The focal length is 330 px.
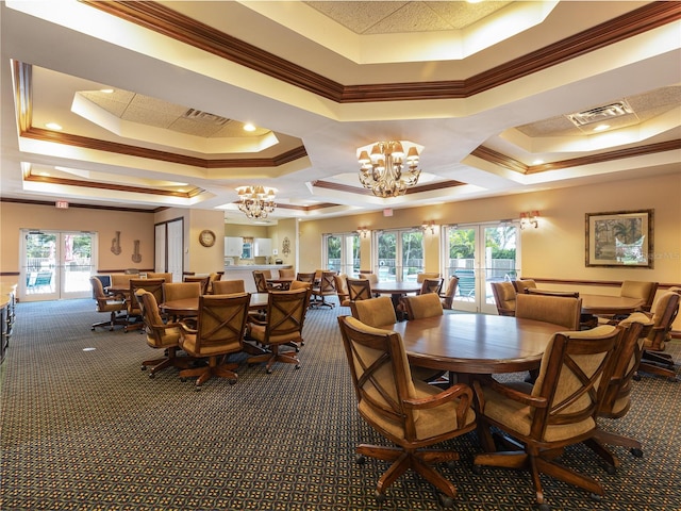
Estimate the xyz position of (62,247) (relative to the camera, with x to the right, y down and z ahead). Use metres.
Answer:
(-8.17, -0.23, 9.77)

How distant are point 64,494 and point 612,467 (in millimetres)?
3208

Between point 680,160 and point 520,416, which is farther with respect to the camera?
point 680,160

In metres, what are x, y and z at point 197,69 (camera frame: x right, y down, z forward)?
(-1.04, -1.35, 2.42)

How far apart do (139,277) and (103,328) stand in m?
1.32

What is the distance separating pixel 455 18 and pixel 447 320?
96.3 inches

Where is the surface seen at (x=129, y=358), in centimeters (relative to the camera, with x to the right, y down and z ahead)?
(-275, 134, 434)

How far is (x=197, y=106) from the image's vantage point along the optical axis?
3002 millimetres

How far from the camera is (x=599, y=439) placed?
2219 mm

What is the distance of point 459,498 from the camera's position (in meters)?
1.83

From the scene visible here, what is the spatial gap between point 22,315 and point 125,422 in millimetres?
6956

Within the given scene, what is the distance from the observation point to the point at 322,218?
1170 cm

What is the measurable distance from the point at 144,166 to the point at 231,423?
4338 mm

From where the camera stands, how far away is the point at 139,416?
2.75m

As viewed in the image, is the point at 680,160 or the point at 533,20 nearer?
the point at 533,20

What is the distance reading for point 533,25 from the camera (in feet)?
7.45

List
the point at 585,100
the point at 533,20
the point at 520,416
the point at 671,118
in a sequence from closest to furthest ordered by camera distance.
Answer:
1. the point at 520,416
2. the point at 533,20
3. the point at 585,100
4. the point at 671,118

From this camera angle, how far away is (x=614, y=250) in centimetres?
588

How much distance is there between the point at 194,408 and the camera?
2918mm

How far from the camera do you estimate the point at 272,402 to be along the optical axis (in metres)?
3.02

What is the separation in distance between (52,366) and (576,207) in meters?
8.58

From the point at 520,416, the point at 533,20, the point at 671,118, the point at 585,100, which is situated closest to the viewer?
the point at 520,416

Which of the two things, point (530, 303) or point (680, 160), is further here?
point (680, 160)
